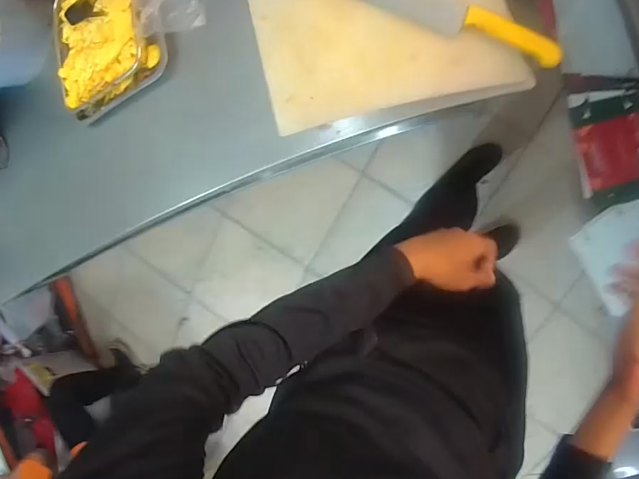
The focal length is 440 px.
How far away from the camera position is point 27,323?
170.3 cm

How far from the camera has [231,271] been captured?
163.2cm

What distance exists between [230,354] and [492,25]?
0.479 m

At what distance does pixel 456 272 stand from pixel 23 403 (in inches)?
78.38

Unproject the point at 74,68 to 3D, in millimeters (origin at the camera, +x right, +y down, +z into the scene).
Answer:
(-455, -335, 674)

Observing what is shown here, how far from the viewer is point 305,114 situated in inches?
23.09

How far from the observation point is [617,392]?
326 millimetres

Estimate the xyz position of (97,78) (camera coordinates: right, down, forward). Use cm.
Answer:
(-38.6, -29.4, 65.2)

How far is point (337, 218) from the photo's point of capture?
153.3 cm

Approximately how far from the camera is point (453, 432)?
330 millimetres

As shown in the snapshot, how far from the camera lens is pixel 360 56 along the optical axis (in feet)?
1.802

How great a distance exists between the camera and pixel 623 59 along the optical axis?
825mm

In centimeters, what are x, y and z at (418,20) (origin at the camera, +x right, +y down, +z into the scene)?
(12.1, -29.4, 51.2)

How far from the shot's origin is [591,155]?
943 mm
